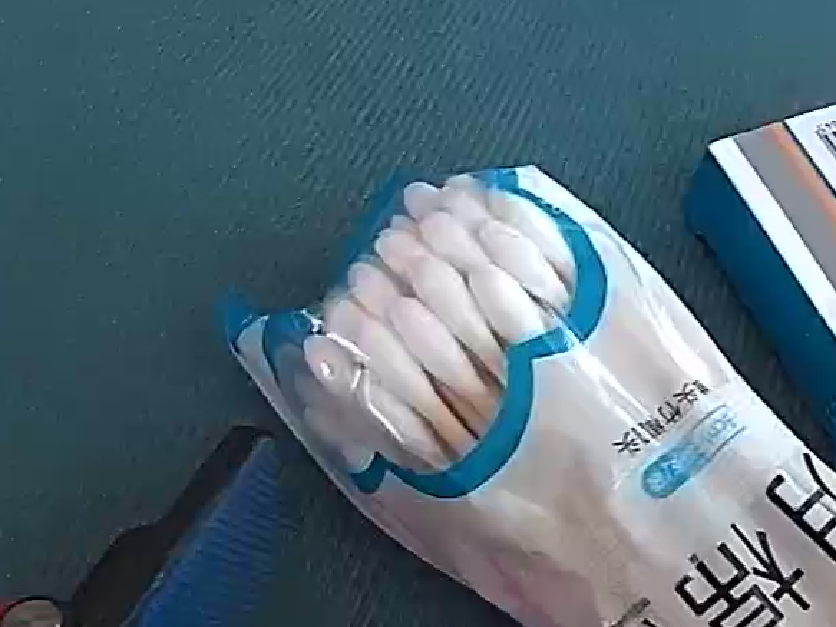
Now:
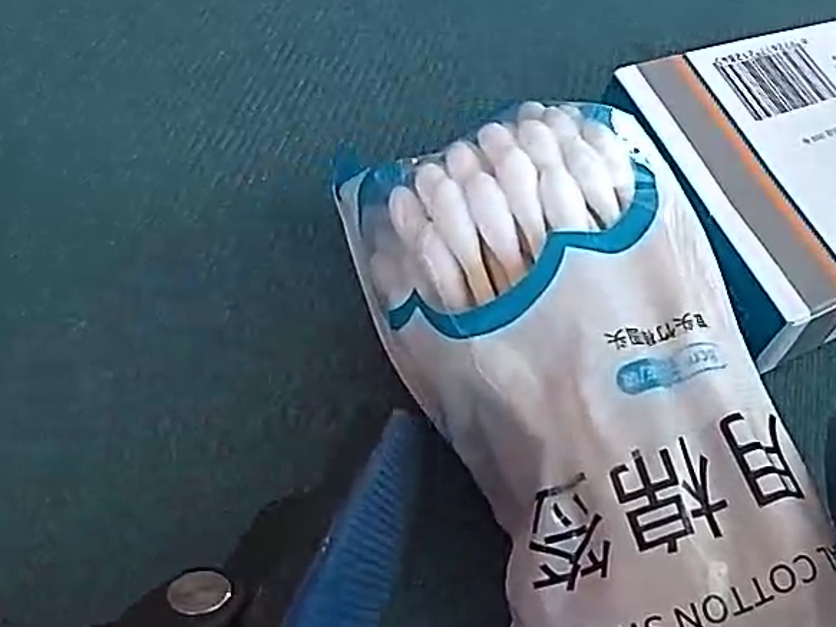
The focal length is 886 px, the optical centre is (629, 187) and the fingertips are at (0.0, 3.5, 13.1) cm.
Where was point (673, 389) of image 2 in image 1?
[704, 475]
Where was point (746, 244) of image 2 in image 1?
out of view
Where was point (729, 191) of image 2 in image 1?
out of view
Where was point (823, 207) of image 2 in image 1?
out of view
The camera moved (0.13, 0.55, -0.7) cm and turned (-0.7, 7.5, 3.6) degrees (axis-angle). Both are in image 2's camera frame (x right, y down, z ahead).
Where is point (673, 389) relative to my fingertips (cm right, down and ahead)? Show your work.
Same point in image 1: (704, 475)
Lens distortion: too large to triangulate
Depth ≈ 11.0 cm
Right of the camera = (x − centre x) × depth / focal length = (673 − 629) × 11.0 / 886 = 0.5 cm
Down from the camera = (y − centre y) × depth / focal length = (389 − 187) × 11.0 / 886 = 2.5 cm
Offset = (right, down, depth) − fingertips = (0.5, 2.5, 11.0) − (0.0, 3.5, 13.1) = (0.5, -1.0, -2.1) cm
Between the fingers? maybe
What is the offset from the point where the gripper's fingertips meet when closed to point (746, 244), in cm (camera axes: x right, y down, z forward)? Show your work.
Same point in image 1: out of view, so can't triangulate
Depth ≈ 15.6 cm
Right of the camera = (x − centre x) × depth / focal length = (746 − 629) × 15.6 / 886 = 2.1 cm
Down from the camera = (y − centre y) × depth / focal length = (244 − 187) × 15.6 / 886 = 1.0 cm
Offset = (right, down, depth) − fingertips = (2.1, 1.0, 15.6) − (0.0, 3.5, 13.1) = (2.1, -2.5, 2.5) cm
Between the fingers? no
